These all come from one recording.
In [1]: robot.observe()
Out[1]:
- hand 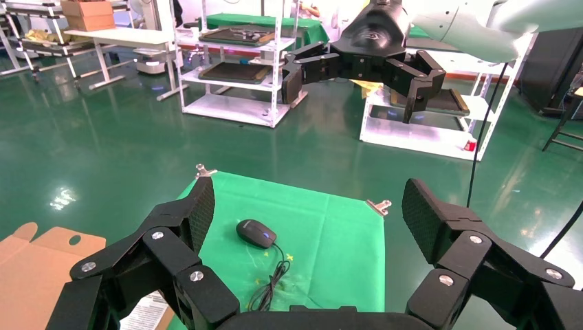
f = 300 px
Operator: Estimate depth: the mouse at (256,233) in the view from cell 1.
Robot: About 28.9 in
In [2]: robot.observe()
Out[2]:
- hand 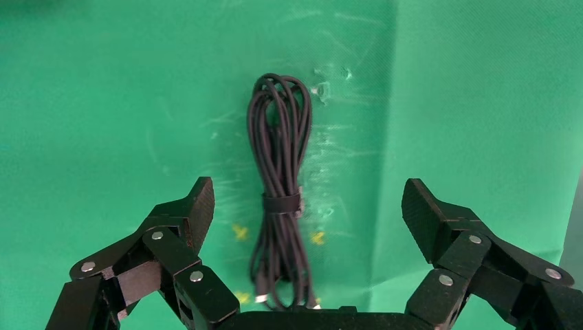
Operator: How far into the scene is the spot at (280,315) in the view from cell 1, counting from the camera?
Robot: About 2.8 in
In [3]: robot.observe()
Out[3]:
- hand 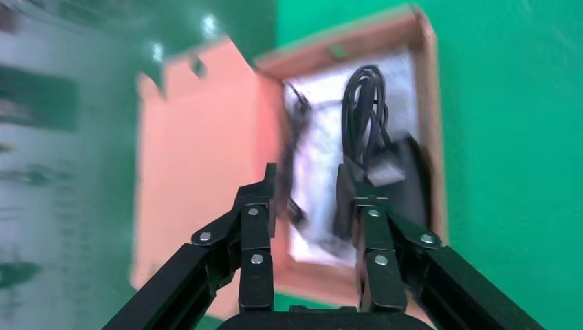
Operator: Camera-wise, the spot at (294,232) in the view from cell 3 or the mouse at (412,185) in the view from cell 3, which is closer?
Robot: The mouse at (412,185) in the view from cell 3
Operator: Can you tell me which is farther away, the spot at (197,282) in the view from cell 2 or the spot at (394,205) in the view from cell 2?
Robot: The spot at (394,205) in the view from cell 2
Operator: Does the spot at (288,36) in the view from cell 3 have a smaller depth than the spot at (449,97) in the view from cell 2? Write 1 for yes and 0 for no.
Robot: 0
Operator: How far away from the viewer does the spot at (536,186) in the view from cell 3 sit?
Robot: About 8.7 in
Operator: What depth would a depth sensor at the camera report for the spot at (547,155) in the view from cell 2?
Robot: About 8.9 in
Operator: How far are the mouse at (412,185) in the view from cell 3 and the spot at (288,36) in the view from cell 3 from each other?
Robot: About 9.6 in
